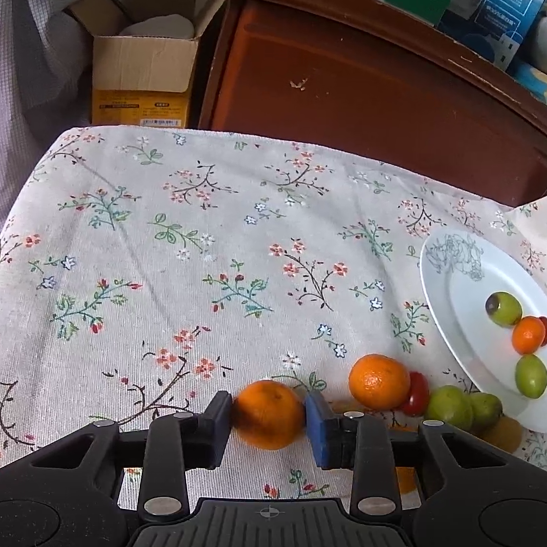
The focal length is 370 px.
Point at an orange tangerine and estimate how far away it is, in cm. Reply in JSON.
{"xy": [268, 415], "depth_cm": 14.2}
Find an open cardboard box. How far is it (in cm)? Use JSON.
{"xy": [145, 66], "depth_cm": 33.4}
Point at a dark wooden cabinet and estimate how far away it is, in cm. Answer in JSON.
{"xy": [367, 96], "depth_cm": 28.2}
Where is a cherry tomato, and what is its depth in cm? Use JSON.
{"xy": [416, 394], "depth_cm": 19.0}
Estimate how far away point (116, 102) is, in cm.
37.7
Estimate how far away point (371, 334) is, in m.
0.224
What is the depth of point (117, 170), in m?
0.246
